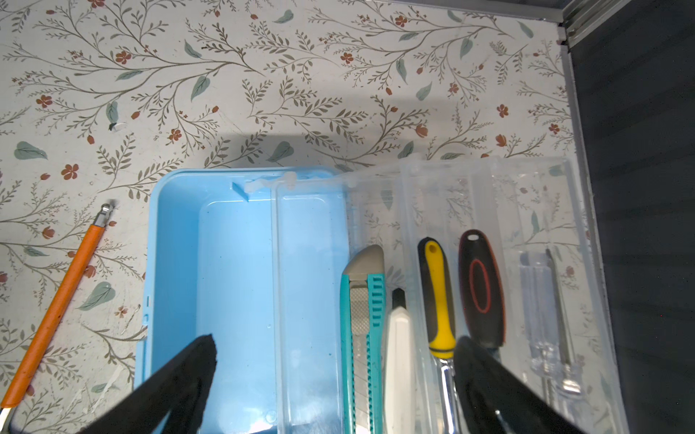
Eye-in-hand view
Question: fingertips to the orange-sleeved hex key near <88, 246>, forward component along the approach axis only (centimeters)? No need to be exact. Tell me briefly.
Answer: 14 cm or so.

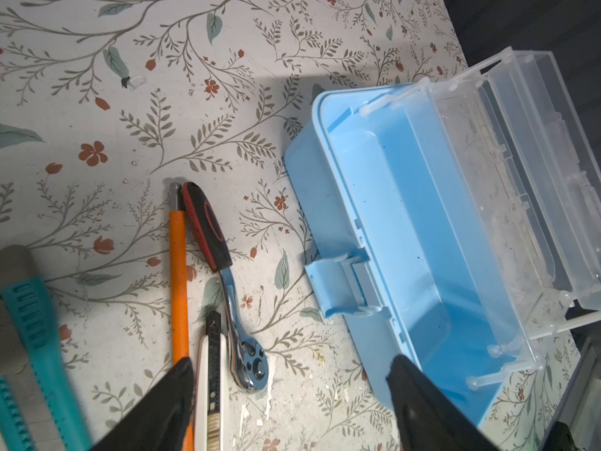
Question: fingertips to the teal utility knife near <5, 315>, forward component along the approach axis only (centimeters)? No need to be exact. Tell me briefly.
Answer: 4 cm or so.

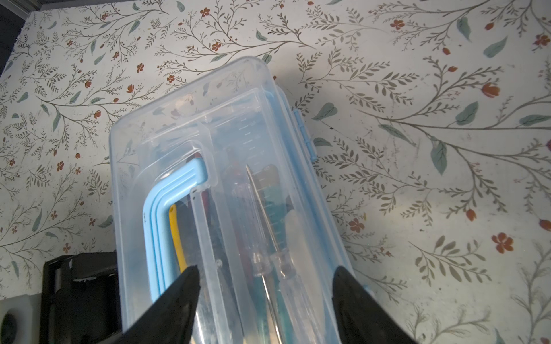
Question: fingertips to the blue handle near <175, 187>, forward component along the approach axis only (centimeters)? No need to be exact. Tell me briefly.
Answer: 5 cm or so.

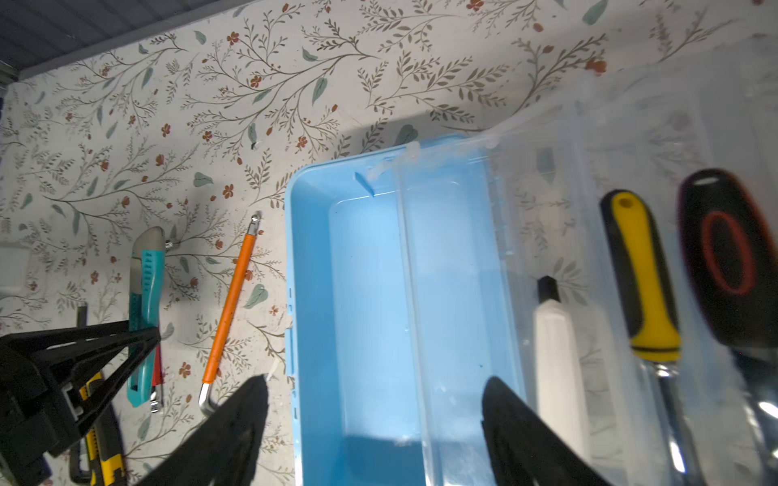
Question: fingertips to the yellow-and-black screwdriver near <630, 227>, forward component along the approach axis only (centimeters)? No need to be exact. Tell me briefly.
Answer: 4 cm or so.

